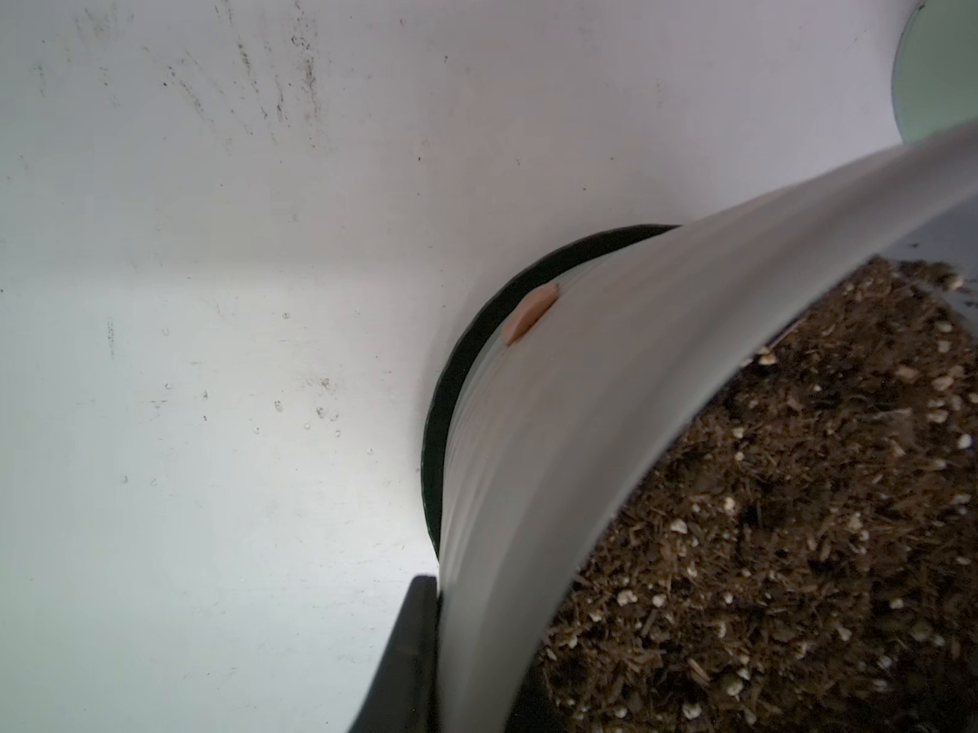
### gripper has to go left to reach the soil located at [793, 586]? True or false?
False

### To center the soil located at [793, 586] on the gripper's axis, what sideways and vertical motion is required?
Right by 109 mm, down by 34 mm

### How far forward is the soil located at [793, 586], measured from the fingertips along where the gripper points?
26 mm

